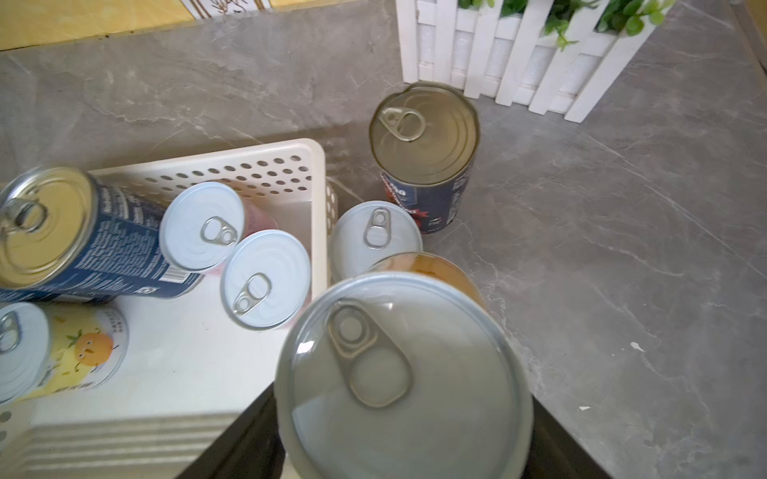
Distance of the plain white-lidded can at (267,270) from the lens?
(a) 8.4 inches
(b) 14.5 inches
a
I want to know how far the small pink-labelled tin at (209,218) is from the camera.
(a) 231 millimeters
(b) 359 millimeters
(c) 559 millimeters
a
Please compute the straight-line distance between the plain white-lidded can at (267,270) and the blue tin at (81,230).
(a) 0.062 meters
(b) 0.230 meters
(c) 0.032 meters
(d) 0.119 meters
d
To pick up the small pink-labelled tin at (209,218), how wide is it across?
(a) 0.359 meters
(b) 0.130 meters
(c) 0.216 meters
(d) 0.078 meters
d
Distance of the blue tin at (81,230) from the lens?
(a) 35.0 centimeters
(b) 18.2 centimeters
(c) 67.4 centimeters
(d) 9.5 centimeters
b
